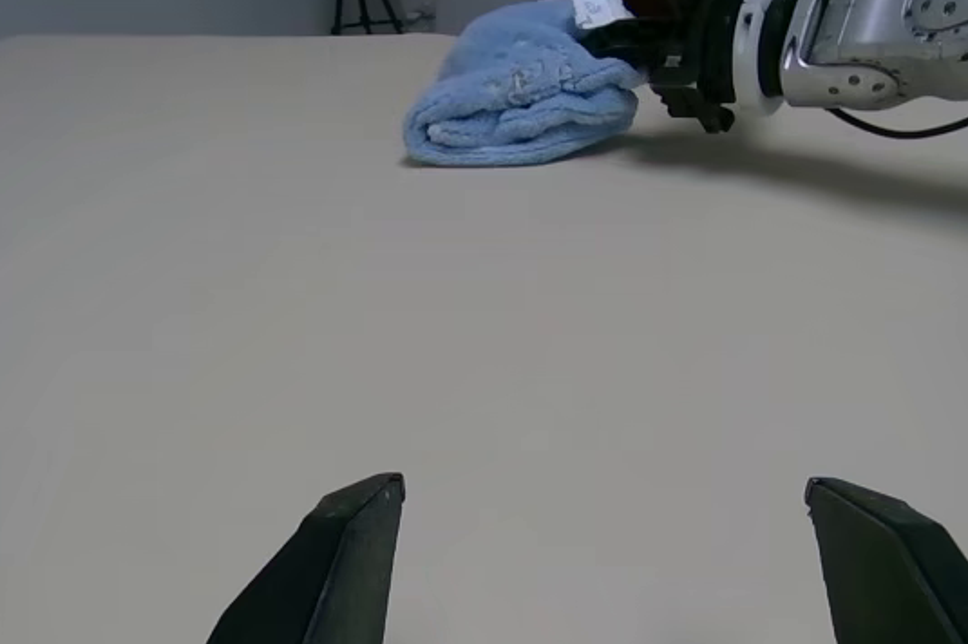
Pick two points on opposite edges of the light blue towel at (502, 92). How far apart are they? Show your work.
True span ~ 12.7 cm
Opposite edges: (404, 129), (599, 57)
Span in pixels = sqrt((599 - 404)**2 + (129 - 57)**2) = 208 px
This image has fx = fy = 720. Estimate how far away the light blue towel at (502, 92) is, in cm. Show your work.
Depth = focal length * true span / span in pixels = 720 * 12.7 / 208 = 44.0 cm
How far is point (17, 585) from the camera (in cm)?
21.5
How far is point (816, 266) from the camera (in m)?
0.323
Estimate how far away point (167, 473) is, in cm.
24.7
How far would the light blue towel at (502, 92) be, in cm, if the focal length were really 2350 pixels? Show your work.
Depth = focal length * true span / span in pixels = 2350 * 12.7 / 208 = 143.5 cm
